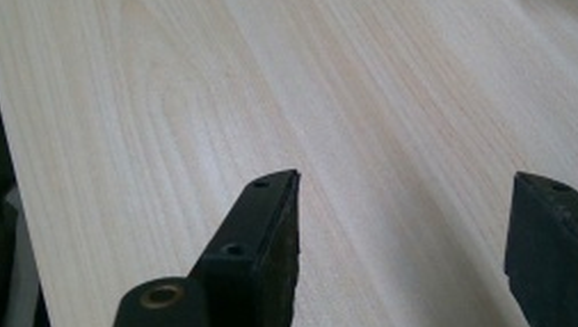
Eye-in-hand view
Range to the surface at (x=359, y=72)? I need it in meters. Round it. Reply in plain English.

Roughly 0.17 meters.

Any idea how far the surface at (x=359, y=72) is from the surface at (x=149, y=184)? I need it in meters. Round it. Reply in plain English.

Looks like 0.08 meters.

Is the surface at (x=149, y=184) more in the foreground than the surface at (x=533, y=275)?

no

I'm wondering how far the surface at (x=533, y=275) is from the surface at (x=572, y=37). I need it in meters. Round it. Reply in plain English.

Estimated: 0.09 meters.

